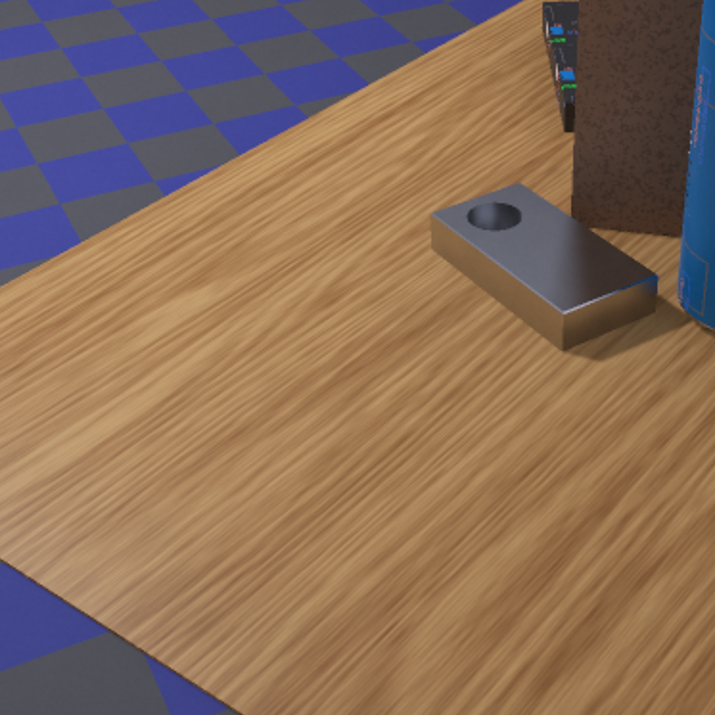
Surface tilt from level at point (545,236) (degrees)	0
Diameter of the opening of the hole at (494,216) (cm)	2.1
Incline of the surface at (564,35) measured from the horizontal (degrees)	0
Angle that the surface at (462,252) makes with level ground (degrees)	89
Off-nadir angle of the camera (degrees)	54
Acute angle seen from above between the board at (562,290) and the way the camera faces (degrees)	28
